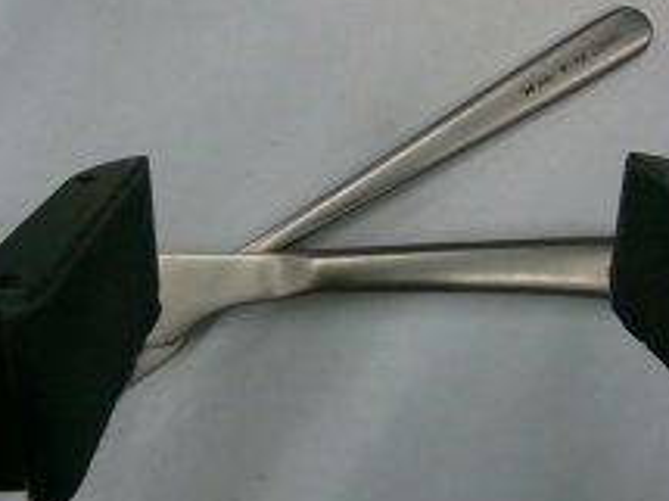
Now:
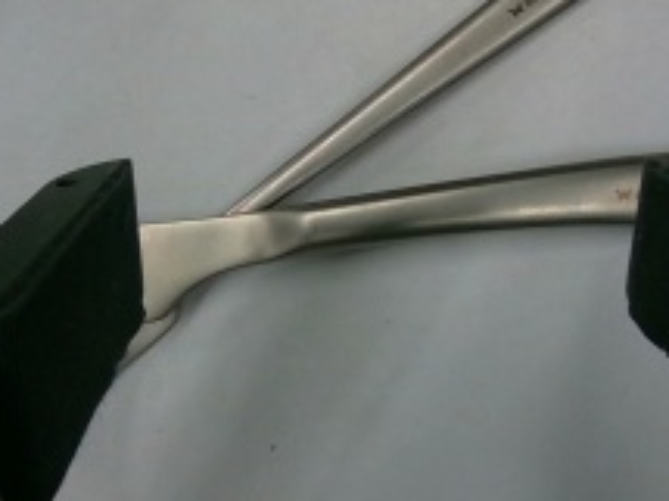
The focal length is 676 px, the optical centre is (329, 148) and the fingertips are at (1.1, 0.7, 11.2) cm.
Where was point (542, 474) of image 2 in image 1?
out of view
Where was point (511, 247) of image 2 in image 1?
[504, 310]
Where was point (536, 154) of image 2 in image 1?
[535, 225]
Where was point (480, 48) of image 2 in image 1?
[491, 120]
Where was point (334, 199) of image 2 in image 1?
[343, 248]
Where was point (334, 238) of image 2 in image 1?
[340, 285]
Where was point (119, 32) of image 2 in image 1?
[157, 69]
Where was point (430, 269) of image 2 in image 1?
[427, 323]
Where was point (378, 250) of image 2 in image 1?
[379, 301]
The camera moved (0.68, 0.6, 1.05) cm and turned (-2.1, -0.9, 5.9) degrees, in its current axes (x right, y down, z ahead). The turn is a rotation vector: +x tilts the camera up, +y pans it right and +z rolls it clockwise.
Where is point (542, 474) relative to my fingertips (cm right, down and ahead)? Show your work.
In image 1: out of view, so can't triangulate
Depth ≈ 14.3 cm
Right of the camera = (x - centre x) * depth / focal length = (542 - 329) * 14.3 / 676 = 4.5 cm
Down from the camera = (y - centre y) * depth / focal length = (474 - 148) * 14.3 / 676 = 6.9 cm
From the fingertips = (right, down, depth) - fingertips = (4.5, 6.9, 14.3) - (1.1, 0.7, 11.2) = (3.4, 6.2, 3.1) cm
Between the fingers? no
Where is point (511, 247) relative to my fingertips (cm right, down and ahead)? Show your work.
In image 1: (504, 310)
Lens distortion: small
Corrected for the turn = (504, 310) rotated by (2.1, 0.9, -5.9) degrees = (528, 265)
Shift in y = 265 - 247 = 18 px
Pixels from centre = 265 - 148 = 117 px
Depth = (focal length * move down - pixels from centre * move ahead) / shift = (676 * 0.6 - 117 * 1.05) / 18 = (405.6 - 122.85) / 18 = 282.75 / 18 = 15.7 cm
Right of the camera = (x - centre x) * depth / focal length = (511 - 329) * 15.7 / 676 = 4.2 cm
Down from the camera = (y - centre y) * depth / focal length = (247 - 148) * 15.7 / 676 = 2.3 cm
From the fingertips = (right, down, depth) - fingertips = (4.2, 2.3, 15.7) - (1.1, 0.7, 11.2) = (3.1, 1.6, 4.5) cm
Between the fingers? no
